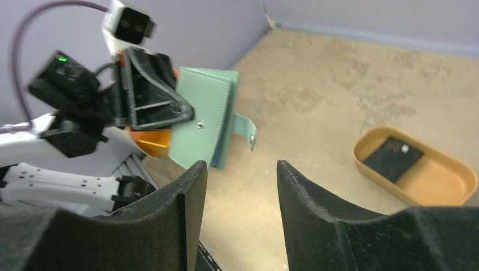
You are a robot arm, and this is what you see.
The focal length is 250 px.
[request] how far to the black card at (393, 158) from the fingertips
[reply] 42.1cm.
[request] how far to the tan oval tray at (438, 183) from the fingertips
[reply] 44.5cm.
